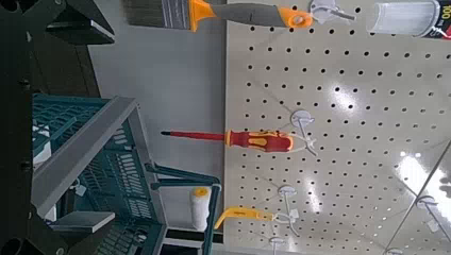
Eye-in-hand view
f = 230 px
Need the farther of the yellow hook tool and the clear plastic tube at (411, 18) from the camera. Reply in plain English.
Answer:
It would be the yellow hook tool.
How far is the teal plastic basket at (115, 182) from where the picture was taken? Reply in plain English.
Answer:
Looks like 40.9 cm.
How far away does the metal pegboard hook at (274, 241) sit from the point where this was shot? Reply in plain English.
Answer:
That's 58.2 cm.
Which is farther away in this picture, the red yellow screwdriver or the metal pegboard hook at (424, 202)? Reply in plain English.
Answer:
My answer is the metal pegboard hook.
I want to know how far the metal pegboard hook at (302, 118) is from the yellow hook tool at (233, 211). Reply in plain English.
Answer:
Estimated: 22.0 cm.
